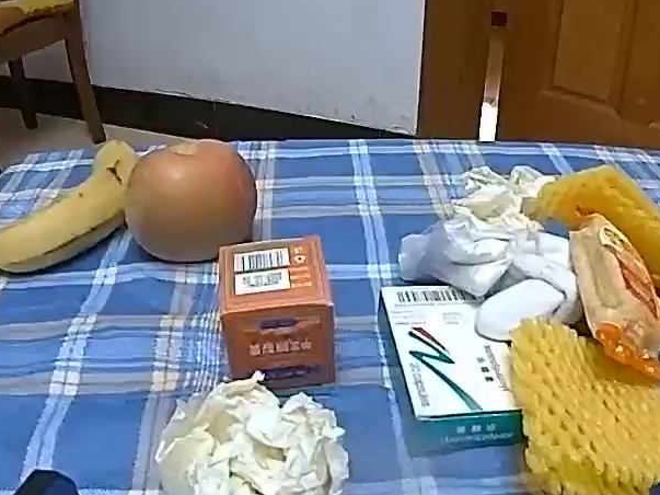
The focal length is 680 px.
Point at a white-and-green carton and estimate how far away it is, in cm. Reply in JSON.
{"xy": [452, 367], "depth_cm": 27.2}
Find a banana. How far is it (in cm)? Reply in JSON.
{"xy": [56, 225], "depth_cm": 34.4}
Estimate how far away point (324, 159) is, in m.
0.477
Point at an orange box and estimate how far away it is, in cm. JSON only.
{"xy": [275, 312], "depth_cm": 25.9}
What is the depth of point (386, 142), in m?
0.509
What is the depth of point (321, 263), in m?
0.274
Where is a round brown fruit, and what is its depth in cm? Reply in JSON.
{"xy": [189, 197], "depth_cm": 33.1}
